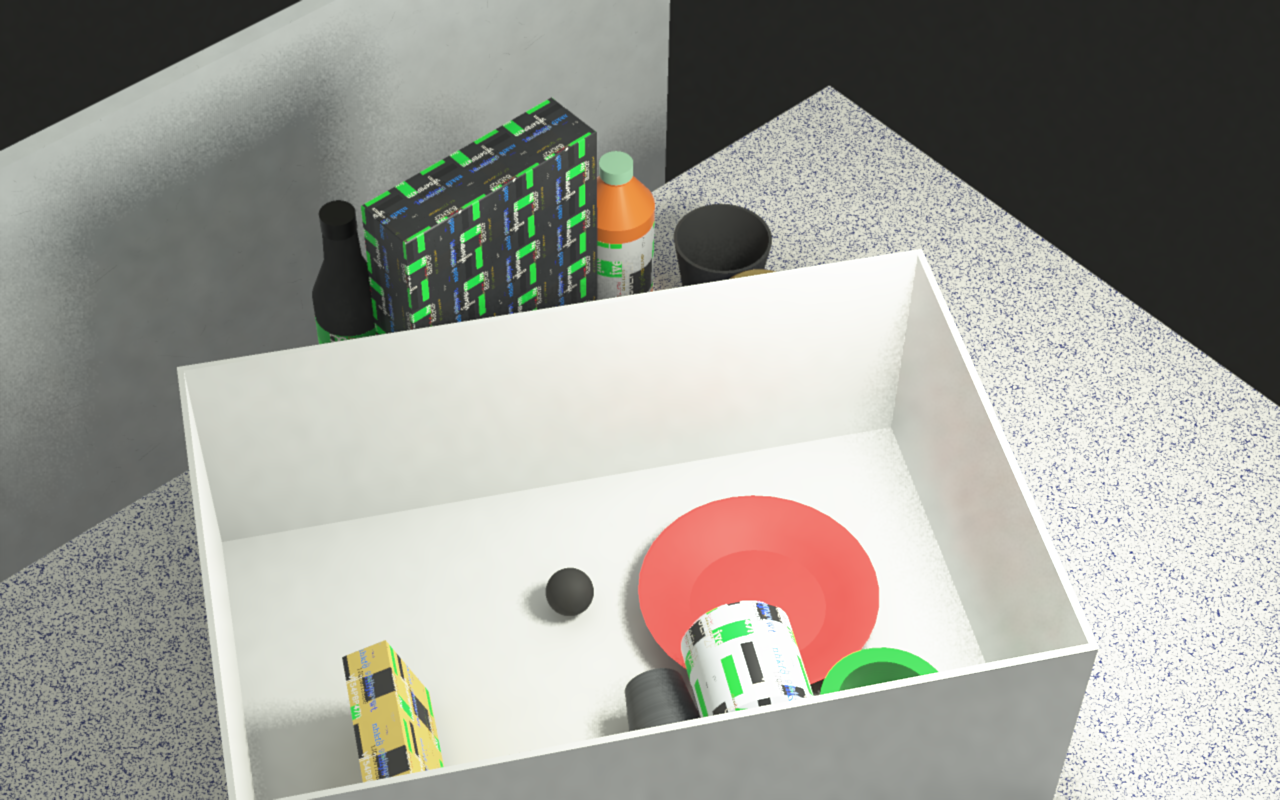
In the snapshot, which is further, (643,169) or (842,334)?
(643,169)

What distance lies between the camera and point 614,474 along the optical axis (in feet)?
6.147

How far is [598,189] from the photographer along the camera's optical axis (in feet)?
6.272

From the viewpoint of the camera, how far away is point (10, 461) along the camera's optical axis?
2.104 metres

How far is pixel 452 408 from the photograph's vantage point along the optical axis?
5.777 ft

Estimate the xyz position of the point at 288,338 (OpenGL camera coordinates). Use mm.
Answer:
(-372, 65, -2284)

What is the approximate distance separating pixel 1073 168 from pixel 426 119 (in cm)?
139.2

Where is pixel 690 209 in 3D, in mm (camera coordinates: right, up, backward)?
(49, 185, -2096)

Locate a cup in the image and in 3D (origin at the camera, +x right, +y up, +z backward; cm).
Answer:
(720, 243), at (7.5, 14.5, -200.3)

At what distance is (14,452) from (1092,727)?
41.85 inches

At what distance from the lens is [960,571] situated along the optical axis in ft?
5.828

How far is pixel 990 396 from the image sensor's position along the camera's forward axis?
1942 mm

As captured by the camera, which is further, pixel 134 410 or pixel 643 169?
pixel 643 169

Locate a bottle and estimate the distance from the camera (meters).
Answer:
(623, 229), 1.914 meters

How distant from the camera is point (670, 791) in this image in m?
1.511

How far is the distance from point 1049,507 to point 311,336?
850 millimetres

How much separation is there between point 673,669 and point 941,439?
0.289 meters

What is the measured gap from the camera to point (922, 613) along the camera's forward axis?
1.781 metres

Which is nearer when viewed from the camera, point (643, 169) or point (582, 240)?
point (582, 240)
